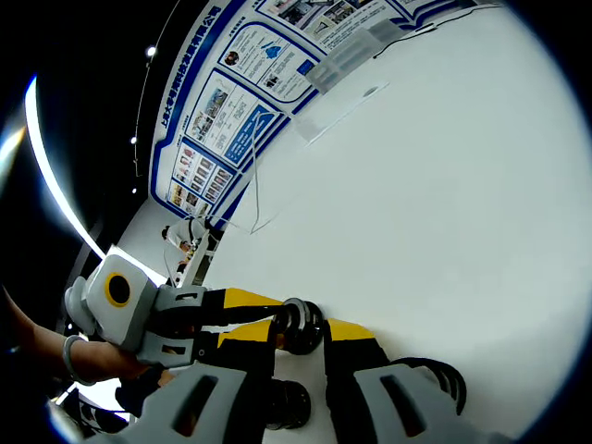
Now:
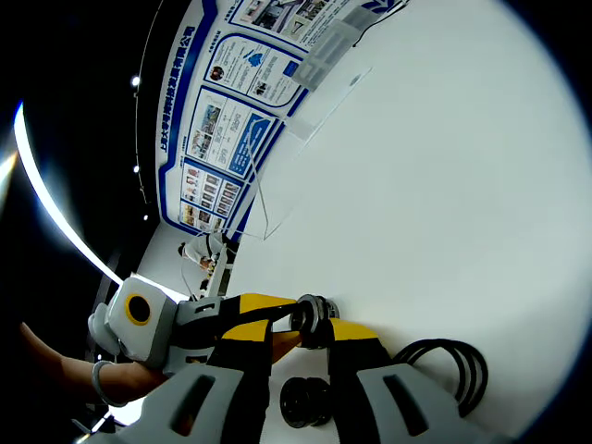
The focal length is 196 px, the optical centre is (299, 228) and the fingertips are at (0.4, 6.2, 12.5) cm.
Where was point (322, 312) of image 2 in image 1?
[308, 317]
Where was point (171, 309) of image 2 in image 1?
[151, 293]
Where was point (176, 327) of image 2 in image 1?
[154, 313]
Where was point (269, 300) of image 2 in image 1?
[255, 298]
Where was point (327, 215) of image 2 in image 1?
[323, 222]
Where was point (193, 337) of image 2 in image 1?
[171, 325]
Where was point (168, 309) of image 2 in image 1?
[148, 292]
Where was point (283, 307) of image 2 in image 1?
[269, 308]
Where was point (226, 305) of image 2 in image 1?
[209, 297]
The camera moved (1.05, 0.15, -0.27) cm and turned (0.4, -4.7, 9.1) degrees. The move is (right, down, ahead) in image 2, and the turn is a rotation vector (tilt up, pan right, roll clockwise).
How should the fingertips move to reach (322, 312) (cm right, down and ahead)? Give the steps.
Same point in image 1: (308, 317)
Lens distortion: small
Without the rotation = (308, 317) rotated by (-0.4, 4.7, -9.1) degrees = (339, 316)
Shift in x = 339 - 322 = 17 px
Pixels from centre = 339 - 299 = 40 px
Depth = (focal length * move right - pixels from centre * move ahead) / shift = (196 * 1.05 - 40 * (-0.27)) / 17 = (205.8 - (-10.8)) / 17 = 216.6 / 17 = 12.7 cm
Right of the camera ~ 1.6 cm
Down from the camera ~ 5.9 cm
From the fingertips = (right, down, depth) - fingertips = (1.6, 5.9, 12.7) - (0.4, 6.2, 12.5) = (1.2, -0.3, 0.2) cm
Is that point where the fingertips would close? yes
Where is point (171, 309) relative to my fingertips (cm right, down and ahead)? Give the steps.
Same point in image 1: (151, 293)
Lens distortion: too large to triangulate
Depth ~ 14.7 cm
Right of the camera ~ -12.3 cm
Down from the camera ~ 7.7 cm
From the fingertips = (right, down, depth) - fingertips = (-12.3, 7.7, 14.7) - (0.4, 6.2, 12.5) = (-12.7, 1.5, 2.2) cm
Is that point where the fingertips would close? no
